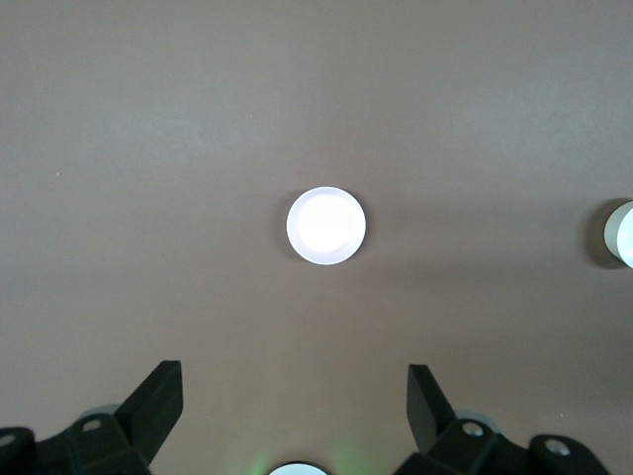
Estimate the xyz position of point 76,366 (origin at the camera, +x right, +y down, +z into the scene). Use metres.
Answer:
(-0.431, 0.222, 0.674)

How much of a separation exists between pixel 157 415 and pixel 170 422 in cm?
1.5

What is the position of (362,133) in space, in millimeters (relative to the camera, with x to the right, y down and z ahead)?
(67, -169, 597)

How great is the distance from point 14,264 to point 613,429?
1.075 m

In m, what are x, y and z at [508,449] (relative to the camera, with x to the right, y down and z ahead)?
(0.053, 0.058, 0.106)

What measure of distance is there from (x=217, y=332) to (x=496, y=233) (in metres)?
0.498

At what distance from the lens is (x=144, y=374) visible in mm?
677

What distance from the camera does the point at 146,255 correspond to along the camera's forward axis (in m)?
0.636

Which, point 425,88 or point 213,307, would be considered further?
point 213,307

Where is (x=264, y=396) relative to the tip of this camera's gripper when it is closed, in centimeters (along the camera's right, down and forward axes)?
(-8.8, 21.4, 51.9)

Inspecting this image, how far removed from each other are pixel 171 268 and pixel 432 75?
51.8 centimetres

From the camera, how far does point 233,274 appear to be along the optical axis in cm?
64.2

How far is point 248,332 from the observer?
2.168ft

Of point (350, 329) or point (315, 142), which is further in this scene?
point (350, 329)

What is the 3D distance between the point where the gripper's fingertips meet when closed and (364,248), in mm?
478

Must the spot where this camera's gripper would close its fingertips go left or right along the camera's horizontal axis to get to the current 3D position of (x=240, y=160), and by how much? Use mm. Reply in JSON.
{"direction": "left", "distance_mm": 114}

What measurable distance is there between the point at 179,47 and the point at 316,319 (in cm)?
47.8

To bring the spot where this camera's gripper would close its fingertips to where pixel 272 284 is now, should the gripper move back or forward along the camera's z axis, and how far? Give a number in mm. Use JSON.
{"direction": "forward", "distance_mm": 481}

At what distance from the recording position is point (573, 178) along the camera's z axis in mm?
607

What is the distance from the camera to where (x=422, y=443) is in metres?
0.129

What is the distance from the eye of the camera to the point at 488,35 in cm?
56.7

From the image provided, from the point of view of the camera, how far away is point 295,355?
0.668 m

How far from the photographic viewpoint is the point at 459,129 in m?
0.594

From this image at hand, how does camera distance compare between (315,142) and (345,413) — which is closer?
(315,142)

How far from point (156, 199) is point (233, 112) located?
0.615 ft

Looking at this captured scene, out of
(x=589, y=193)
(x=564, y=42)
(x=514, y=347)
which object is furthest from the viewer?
(x=514, y=347)

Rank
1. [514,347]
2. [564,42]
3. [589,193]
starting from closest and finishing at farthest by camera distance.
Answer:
1. [564,42]
2. [589,193]
3. [514,347]
